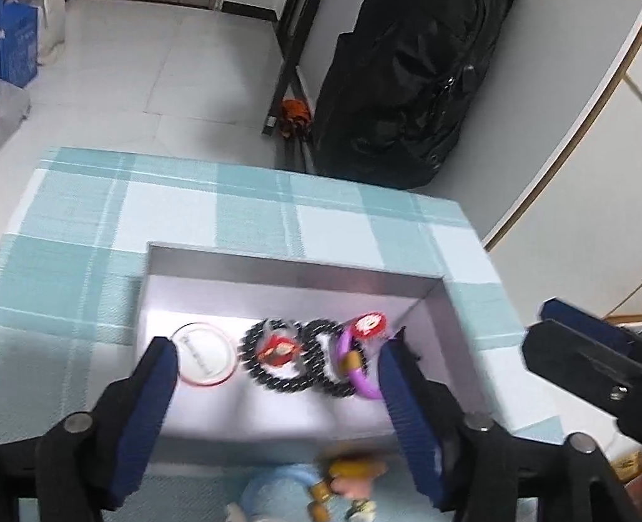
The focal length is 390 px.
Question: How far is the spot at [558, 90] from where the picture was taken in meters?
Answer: 0.375 metres

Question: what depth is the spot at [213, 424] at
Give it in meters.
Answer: 0.189 metres

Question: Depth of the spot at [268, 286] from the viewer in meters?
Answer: 0.218 metres

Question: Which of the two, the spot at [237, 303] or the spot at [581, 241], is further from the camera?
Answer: the spot at [581, 241]

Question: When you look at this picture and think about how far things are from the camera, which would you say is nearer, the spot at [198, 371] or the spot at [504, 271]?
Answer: the spot at [198, 371]

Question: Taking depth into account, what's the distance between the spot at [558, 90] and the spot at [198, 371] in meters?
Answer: 0.485 metres

